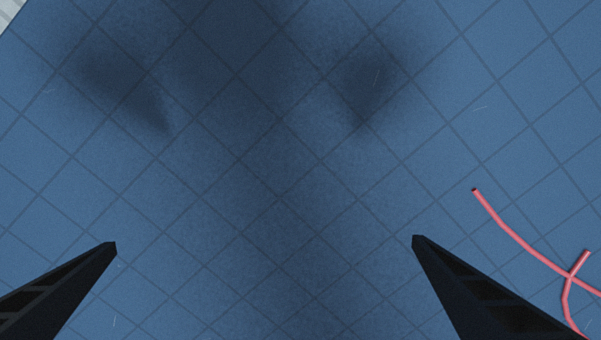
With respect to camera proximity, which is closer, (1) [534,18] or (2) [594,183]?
(1) [534,18]

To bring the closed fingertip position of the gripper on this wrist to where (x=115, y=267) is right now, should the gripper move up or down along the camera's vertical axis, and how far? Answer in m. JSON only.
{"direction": "down", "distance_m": 0.032}

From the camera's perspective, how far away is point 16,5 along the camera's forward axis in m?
0.811

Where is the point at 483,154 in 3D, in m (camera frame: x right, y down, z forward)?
(0.097, -0.008, 0.191)

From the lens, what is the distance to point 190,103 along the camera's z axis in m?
0.180

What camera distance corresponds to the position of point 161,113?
18.2 centimetres

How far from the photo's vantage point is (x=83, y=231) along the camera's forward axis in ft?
0.660

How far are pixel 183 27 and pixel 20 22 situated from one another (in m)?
0.074

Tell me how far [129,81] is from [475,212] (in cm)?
19.4

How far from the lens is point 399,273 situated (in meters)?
0.213

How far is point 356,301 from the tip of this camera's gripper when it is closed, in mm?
125

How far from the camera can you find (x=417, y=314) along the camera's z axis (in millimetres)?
223

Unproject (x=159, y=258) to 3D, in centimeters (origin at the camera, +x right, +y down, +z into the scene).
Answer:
(-8.1, 5.0, 20.7)

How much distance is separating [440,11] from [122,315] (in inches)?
9.51

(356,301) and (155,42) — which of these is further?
(356,301)

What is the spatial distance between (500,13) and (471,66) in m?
0.026

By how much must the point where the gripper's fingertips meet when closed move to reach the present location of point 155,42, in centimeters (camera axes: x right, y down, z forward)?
(-5.7, -8.4, 5.6)

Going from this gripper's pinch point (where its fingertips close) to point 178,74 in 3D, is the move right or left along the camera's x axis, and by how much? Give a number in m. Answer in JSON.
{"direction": "left", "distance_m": 0.048}

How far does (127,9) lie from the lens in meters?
0.167

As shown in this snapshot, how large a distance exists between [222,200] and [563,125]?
0.183 metres

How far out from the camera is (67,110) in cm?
18.0

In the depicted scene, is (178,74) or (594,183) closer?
(178,74)

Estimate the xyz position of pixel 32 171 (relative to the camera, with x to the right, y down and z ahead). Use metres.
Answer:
(-0.140, 0.001, 0.190)

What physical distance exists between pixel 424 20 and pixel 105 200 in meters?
0.186

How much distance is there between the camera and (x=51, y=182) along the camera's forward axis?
19.2 centimetres
